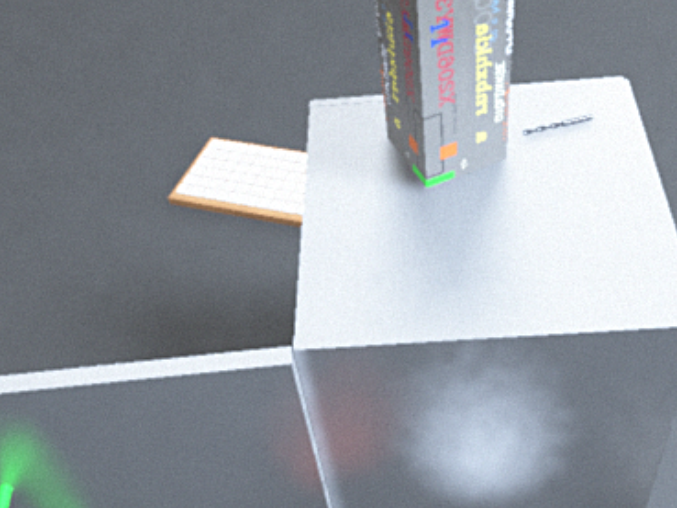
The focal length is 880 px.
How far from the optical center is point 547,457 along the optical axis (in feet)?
2.106

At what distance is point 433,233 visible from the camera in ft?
2.040

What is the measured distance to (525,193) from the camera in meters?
0.641

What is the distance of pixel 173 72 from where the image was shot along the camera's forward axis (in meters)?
1.424

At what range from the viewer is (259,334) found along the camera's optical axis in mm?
1012

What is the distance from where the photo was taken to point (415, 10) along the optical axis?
1.847 ft

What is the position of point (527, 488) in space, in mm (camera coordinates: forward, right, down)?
(674, 150, 186)

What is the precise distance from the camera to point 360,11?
1491 mm

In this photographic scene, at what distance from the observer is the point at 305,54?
1.420 meters

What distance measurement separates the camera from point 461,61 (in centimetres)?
59.7
